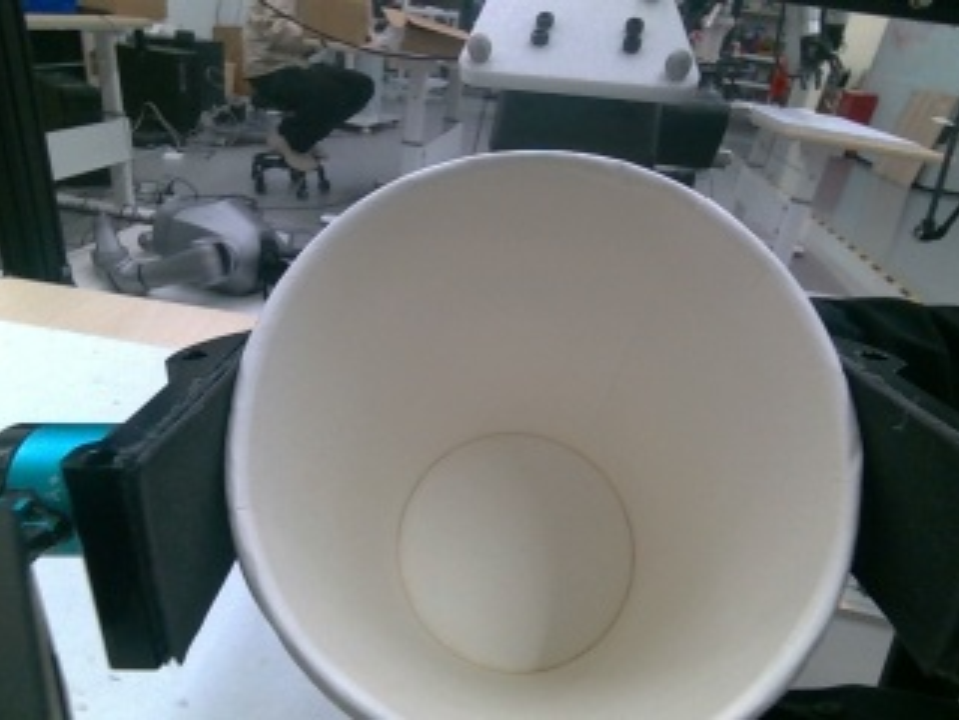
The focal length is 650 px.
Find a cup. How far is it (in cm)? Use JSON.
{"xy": [519, 376], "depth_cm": 11.2}
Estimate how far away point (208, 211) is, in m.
2.029
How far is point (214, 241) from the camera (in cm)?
190.7
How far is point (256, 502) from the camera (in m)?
0.079
